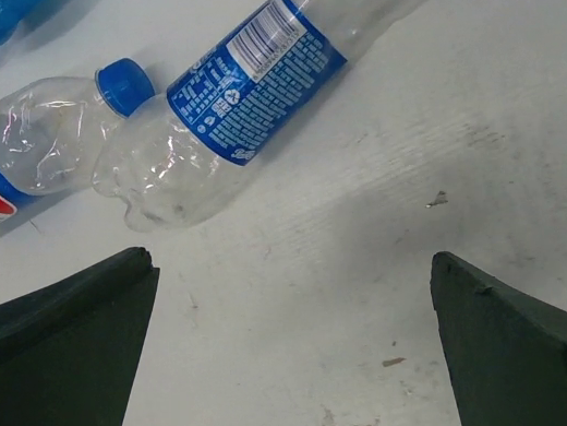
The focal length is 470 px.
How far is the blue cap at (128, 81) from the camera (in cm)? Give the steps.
Actual size ≈ 2.8 cm
Edge pixels: (106, 100), (143, 69)
Size in pixels = √((143 - 106)² + (100 - 69)²) = 48 px
Distance = focal length × actual size / size in pixels = 470 × 2.8 / 48 = 27.4 cm
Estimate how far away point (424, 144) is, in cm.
24.9
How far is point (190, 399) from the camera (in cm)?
29.7
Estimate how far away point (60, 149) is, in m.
0.271
